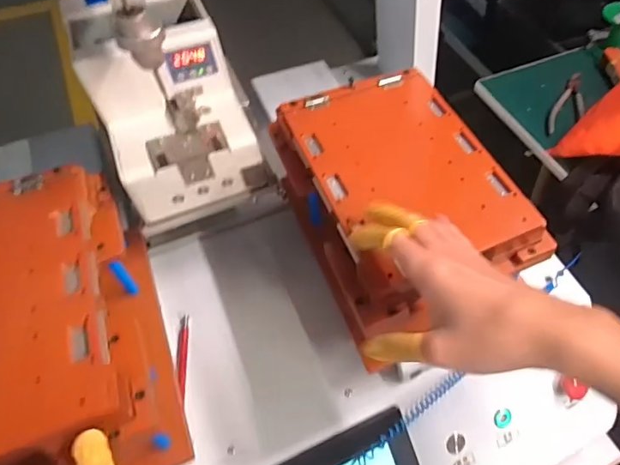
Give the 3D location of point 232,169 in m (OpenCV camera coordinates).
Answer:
(-0.073, -0.065, 0.533)

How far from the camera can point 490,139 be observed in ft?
4.49

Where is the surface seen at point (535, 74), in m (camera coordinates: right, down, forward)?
(0.354, -0.250, 0.728)

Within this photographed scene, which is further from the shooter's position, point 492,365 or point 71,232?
point 71,232

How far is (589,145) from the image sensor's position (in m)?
0.61

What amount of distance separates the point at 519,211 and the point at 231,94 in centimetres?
32.3

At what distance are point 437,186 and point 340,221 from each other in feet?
0.32

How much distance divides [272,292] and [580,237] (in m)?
0.42

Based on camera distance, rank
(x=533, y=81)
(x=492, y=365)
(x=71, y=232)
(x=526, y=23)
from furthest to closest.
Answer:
(x=526, y=23) > (x=533, y=81) > (x=71, y=232) > (x=492, y=365)

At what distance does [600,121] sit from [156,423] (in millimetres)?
609

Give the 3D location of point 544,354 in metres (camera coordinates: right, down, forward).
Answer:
(0.133, 0.069, 0.264)

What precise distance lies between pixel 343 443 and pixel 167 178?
0.31 m

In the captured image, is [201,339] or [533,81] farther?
[533,81]

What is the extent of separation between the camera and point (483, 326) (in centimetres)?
28.5

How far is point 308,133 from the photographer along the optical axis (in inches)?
19.83

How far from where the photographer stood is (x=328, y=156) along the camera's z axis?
0.48m

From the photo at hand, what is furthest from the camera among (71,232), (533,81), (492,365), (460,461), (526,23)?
(526,23)

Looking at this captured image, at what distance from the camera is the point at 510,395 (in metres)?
0.53

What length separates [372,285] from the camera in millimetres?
402

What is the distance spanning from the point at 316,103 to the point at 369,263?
0.675ft

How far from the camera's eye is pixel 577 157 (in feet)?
2.06

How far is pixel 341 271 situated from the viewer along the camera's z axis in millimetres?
428

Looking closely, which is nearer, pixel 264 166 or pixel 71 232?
pixel 71 232
